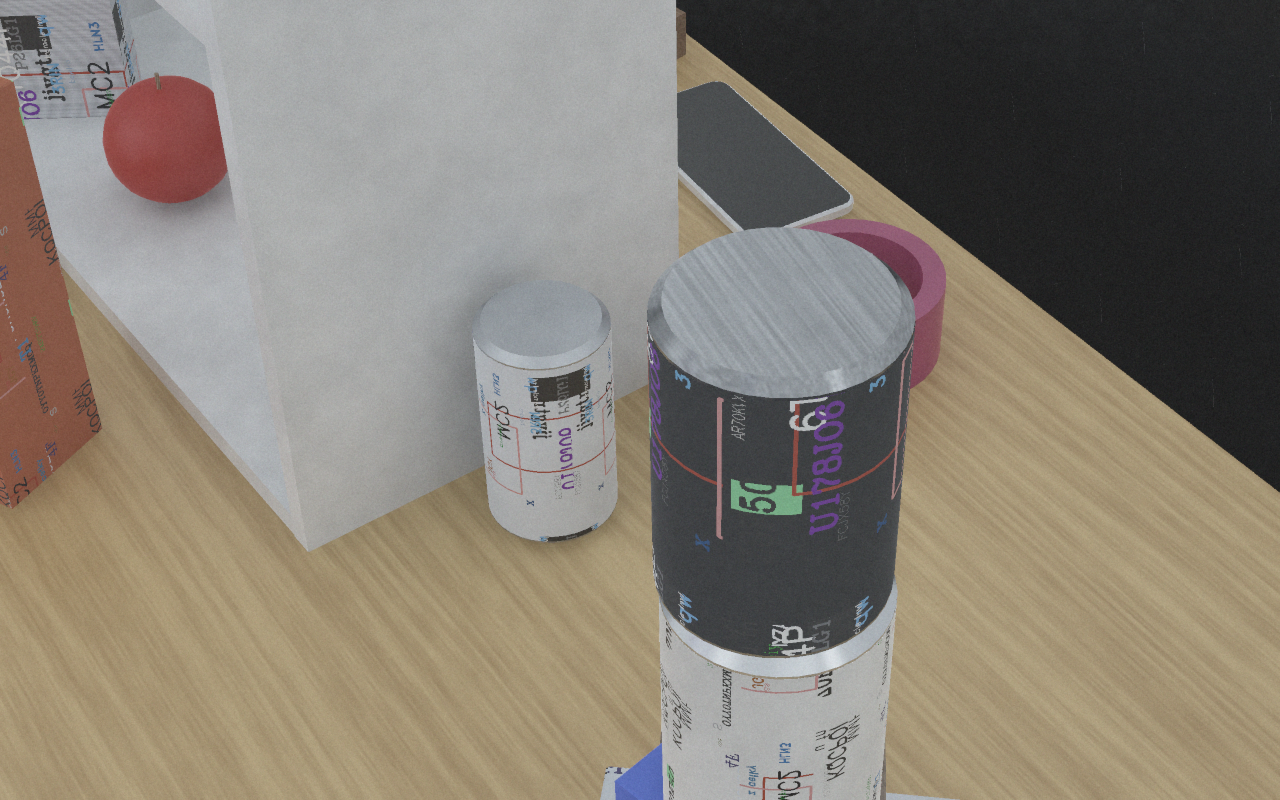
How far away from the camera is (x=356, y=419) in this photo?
102.5cm

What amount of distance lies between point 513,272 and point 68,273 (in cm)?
33.4

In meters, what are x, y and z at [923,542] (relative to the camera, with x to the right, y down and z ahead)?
(0.142, 0.071, 1.051)

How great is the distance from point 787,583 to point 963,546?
46.5 centimetres

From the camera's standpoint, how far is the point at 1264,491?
1073 mm

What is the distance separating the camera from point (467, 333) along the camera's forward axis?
1.040 meters

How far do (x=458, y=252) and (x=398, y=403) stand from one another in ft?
0.278

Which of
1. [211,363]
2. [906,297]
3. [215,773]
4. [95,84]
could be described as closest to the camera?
[906,297]

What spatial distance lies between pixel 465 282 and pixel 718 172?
0.303 metres

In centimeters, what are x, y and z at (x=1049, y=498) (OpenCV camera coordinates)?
(20.9, 5.0, 107.3)

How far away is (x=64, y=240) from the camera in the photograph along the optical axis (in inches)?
48.53

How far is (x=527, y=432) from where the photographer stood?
1.003m

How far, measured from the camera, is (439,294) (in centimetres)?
101.4

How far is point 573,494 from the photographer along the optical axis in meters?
1.032

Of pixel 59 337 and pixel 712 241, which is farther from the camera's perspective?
pixel 59 337

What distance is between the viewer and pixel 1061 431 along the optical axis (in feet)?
3.643

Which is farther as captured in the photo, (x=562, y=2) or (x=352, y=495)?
(x=352, y=495)
